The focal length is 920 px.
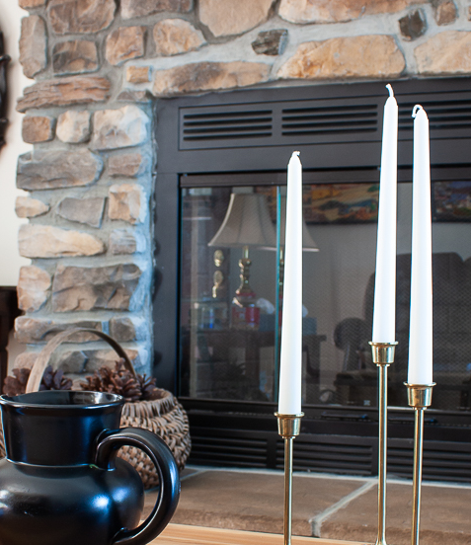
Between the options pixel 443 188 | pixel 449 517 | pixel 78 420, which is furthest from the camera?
pixel 443 188

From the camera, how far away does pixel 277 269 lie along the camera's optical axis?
7.91 ft

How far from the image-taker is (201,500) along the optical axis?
208 cm

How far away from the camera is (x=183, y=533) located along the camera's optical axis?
1.11m

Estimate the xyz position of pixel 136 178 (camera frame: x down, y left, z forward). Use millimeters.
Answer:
(-253, 265, 2440)

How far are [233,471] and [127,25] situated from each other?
1220 mm

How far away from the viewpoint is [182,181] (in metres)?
2.47

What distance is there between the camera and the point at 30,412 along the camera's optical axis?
0.86m

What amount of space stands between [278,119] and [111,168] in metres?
0.48

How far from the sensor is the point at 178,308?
2.48m

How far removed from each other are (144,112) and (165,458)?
1.74 meters

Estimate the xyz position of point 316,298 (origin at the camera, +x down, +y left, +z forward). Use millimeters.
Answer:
(66, -209, 2389)

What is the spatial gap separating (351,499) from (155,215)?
35.4 inches

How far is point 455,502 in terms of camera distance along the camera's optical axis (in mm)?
2066

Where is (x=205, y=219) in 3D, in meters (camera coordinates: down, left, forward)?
(-0.14, 0.08, 2.47)

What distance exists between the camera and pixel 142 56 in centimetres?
243

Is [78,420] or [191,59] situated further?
[191,59]

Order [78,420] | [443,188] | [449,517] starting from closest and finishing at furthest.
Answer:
[78,420] < [449,517] < [443,188]

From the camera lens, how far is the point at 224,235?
96.5 inches

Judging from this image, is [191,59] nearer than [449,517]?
No

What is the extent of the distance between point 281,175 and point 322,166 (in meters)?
0.12

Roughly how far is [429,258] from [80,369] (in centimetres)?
175

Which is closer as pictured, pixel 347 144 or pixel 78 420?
pixel 78 420
